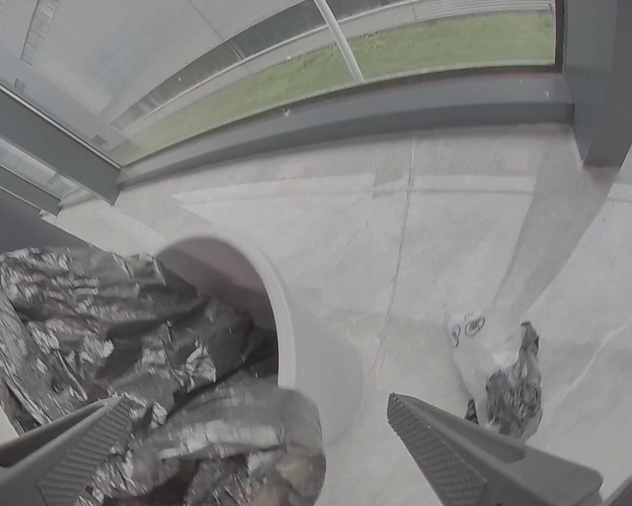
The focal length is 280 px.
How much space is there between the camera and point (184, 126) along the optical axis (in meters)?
0.69

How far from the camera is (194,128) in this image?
69.6cm

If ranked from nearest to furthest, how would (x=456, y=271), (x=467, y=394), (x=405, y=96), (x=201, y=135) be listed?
(x=467, y=394) < (x=456, y=271) < (x=405, y=96) < (x=201, y=135)

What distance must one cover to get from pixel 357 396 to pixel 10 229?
0.57 m

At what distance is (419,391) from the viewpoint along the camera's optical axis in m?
0.31

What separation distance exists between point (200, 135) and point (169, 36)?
31.6 centimetres

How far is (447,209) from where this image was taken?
0.39m

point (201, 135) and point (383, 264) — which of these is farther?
point (201, 135)

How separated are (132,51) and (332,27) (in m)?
0.45

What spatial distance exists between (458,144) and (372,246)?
0.714 ft

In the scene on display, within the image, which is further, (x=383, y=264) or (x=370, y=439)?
(x=383, y=264)

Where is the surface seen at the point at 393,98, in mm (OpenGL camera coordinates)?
(143, 263, -451)

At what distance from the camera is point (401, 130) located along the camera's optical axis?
0.47m

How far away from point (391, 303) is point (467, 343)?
0.12 m

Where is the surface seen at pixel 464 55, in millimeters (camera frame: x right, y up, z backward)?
(256, 314, -381)

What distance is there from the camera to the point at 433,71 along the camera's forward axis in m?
0.42

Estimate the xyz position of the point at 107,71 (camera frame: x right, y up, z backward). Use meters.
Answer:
(-0.508, 0.483, -0.504)

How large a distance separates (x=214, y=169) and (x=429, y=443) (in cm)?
74.4

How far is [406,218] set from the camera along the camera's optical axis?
0.41 m

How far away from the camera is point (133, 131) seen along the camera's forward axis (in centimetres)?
73.9

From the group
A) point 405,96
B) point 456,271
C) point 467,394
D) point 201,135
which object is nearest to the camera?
point 467,394

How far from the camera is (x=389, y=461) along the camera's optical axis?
0.28 metres
